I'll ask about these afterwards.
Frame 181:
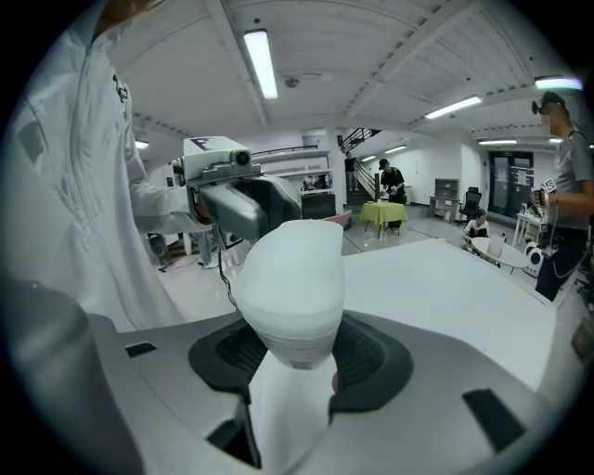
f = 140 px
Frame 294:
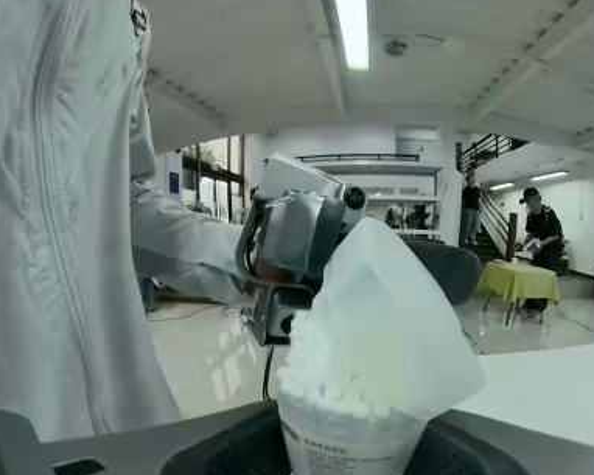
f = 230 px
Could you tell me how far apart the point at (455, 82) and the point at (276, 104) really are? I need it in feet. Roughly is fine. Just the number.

9

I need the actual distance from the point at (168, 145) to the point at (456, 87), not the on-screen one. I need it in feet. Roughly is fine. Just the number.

16

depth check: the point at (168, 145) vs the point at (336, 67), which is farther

point at (168, 145)

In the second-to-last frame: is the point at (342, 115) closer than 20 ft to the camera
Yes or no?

yes

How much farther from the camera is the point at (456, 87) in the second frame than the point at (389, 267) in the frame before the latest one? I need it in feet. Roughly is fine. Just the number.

7

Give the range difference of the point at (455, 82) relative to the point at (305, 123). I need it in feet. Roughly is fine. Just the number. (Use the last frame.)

-4

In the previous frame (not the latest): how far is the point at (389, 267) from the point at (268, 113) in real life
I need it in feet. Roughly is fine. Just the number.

13

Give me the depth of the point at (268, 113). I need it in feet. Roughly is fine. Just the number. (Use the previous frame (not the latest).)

9

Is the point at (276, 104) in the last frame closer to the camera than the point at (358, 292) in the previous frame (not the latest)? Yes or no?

no

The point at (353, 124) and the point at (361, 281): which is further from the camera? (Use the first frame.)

point at (353, 124)

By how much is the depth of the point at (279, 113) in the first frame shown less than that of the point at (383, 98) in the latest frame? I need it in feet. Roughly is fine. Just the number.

2

